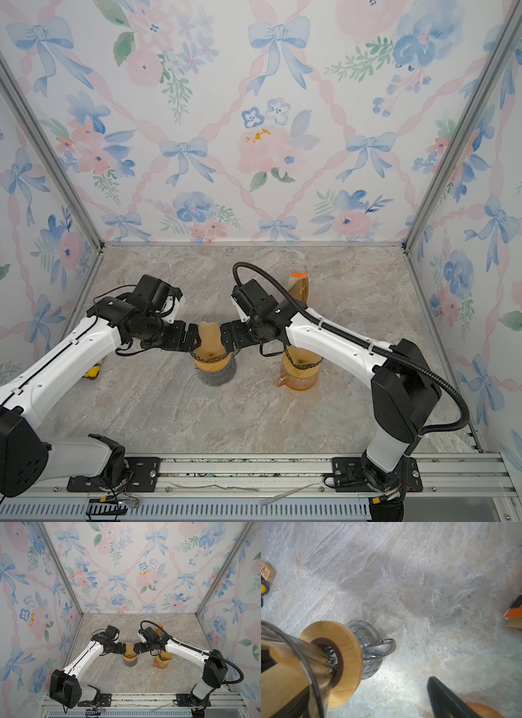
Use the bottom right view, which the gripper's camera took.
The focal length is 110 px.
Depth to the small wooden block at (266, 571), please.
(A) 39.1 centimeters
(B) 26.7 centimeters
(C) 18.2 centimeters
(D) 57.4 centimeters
(B)
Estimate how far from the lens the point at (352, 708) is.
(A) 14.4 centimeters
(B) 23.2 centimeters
(B)
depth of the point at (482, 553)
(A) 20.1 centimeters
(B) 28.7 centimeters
(A)
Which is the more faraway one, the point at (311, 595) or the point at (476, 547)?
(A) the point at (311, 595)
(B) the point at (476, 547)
(A)
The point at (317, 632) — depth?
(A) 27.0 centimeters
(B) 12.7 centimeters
(B)
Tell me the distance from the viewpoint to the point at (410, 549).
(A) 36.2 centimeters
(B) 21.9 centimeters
(B)
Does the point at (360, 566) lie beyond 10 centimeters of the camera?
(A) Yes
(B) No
(A)
